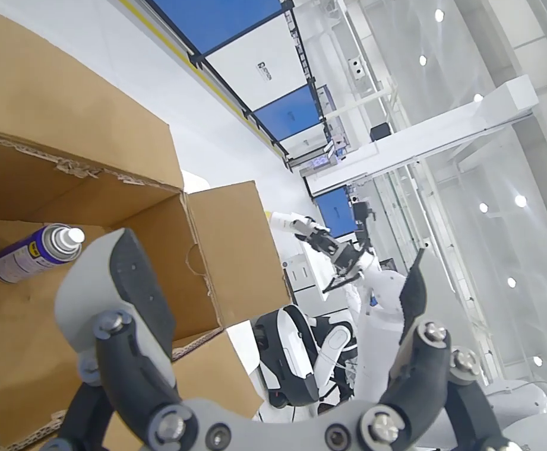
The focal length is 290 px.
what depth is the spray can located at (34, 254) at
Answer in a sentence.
I'd estimate 29 cm.
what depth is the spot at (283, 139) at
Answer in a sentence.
I'd estimate 526 cm.
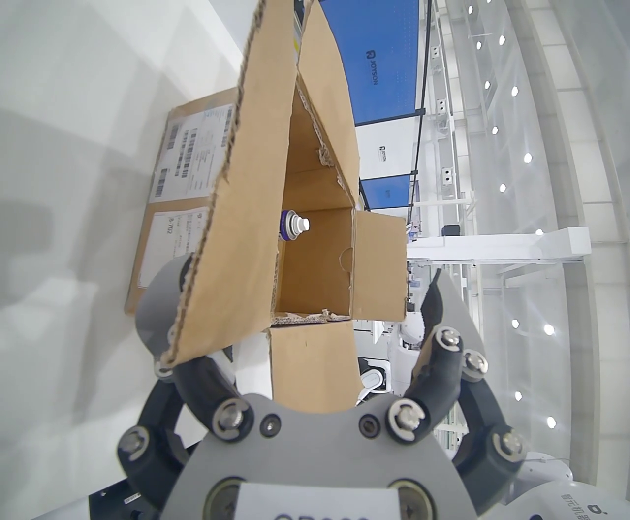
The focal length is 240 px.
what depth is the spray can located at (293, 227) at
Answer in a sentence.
I'd estimate 35 cm.
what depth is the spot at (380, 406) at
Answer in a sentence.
I'd estimate 6 cm.
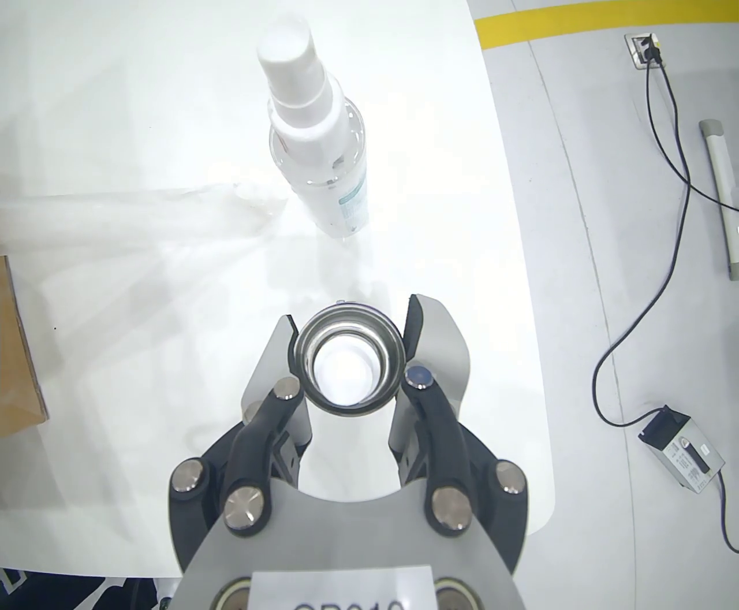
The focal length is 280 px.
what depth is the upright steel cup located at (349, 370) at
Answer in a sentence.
I'd estimate 10 cm.
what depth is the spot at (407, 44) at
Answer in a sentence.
I'd estimate 20 cm.
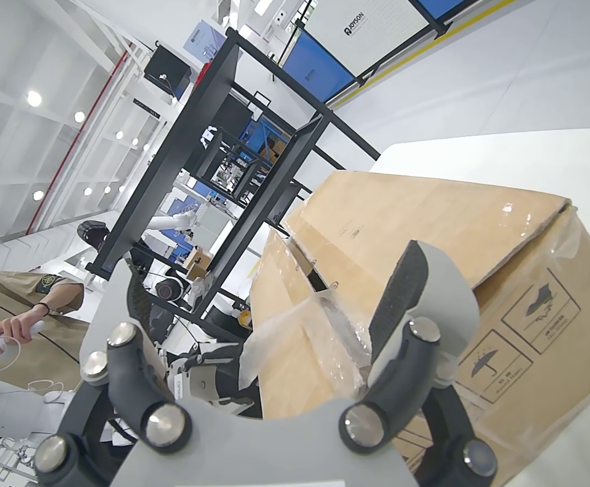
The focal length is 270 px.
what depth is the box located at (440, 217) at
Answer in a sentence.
I'd estimate 18 cm.
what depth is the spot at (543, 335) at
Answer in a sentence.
I'd estimate 14 cm.
